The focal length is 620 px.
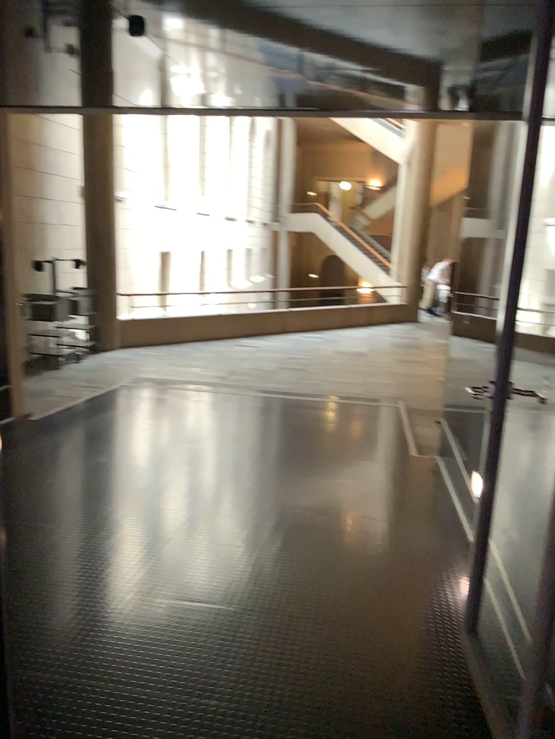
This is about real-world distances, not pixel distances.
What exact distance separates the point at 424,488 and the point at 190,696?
2.50m

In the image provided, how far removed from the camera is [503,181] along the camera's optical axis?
139 inches

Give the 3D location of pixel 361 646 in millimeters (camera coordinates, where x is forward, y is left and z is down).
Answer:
(2508, -337, 1139)

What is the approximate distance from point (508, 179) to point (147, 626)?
2952mm

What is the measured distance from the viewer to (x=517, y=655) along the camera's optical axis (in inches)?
71.5

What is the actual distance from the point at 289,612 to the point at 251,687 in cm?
53

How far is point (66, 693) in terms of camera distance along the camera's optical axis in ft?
7.06

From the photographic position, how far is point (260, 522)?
144 inches

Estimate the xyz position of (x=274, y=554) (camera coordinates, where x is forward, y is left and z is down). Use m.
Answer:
(3.29, 0.02, 1.00)

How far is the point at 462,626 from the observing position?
2.54m

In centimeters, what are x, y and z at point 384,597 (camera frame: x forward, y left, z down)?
(290, -50, 109)

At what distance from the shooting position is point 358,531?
3.60 meters

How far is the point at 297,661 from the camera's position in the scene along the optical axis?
2.40 m

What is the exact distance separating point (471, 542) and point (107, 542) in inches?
77.4

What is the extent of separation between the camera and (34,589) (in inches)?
111

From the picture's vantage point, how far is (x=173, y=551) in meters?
3.27
